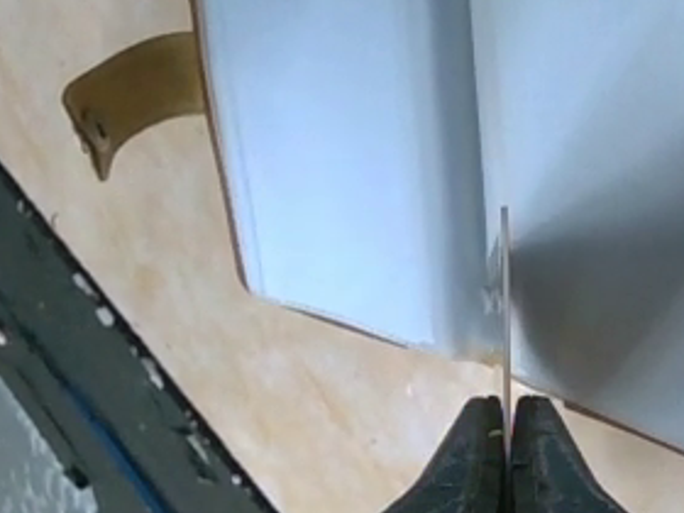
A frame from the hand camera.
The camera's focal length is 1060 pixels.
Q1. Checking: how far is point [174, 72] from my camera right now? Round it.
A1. 26 cm.

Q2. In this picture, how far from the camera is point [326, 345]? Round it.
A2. 29 cm.

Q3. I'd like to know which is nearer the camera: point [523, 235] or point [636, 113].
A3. Point [636, 113].

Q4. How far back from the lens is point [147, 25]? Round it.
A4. 31 cm.

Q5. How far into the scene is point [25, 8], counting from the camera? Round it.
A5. 37 cm.

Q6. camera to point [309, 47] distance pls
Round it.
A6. 21 cm.

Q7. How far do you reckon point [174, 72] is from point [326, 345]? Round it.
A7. 8 cm.

